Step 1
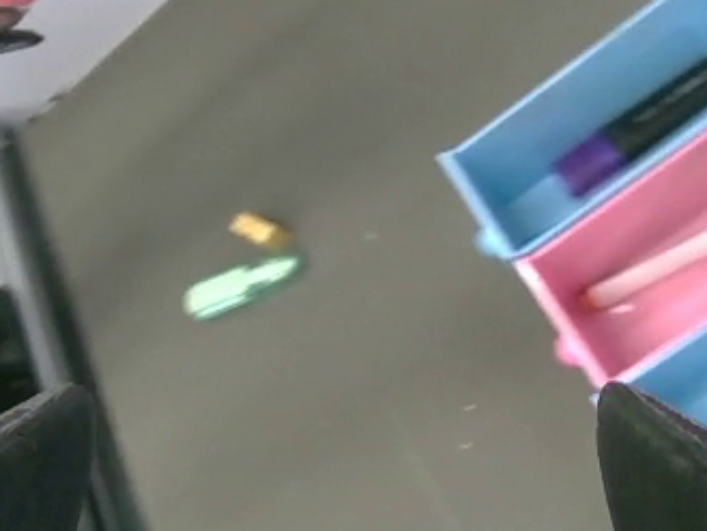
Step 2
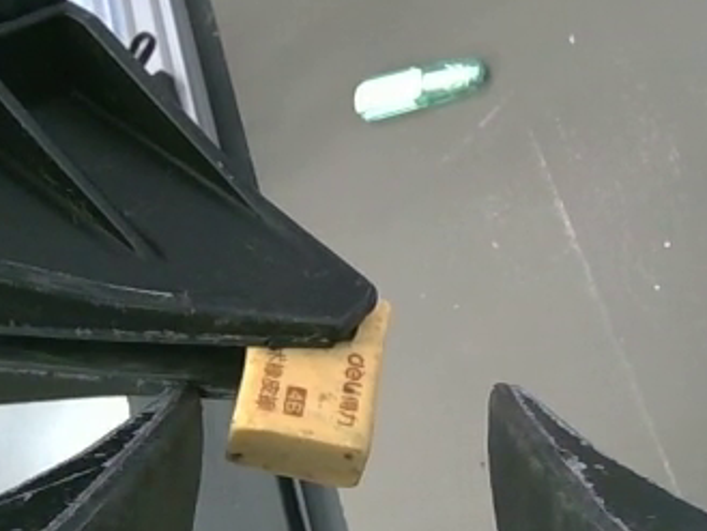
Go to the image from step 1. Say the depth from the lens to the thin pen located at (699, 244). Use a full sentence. From the look of it, the thin pen located at (699, 244) is 16.6 inches from the camera.
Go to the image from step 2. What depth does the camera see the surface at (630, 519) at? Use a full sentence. Relative to the camera, the surface at (630, 519) sits at a depth of 3.4 inches.
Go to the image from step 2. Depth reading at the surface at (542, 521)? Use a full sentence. The distance from the camera to the surface at (542, 521) is 4.1 inches.
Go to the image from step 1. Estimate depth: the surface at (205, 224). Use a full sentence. Relative to the camera, the surface at (205, 224) sits at a depth of 24.0 inches.
